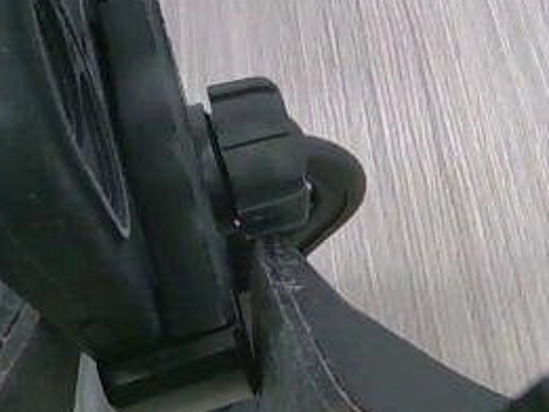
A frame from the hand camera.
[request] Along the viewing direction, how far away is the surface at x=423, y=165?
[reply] approx. 402 mm
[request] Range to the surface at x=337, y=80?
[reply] approx. 434 mm
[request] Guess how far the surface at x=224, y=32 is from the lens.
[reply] approx. 464 mm
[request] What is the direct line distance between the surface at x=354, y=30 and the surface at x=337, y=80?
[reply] approx. 33 mm
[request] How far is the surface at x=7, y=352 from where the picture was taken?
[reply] approx. 88 mm
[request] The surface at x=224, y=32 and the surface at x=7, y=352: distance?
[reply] approx. 393 mm
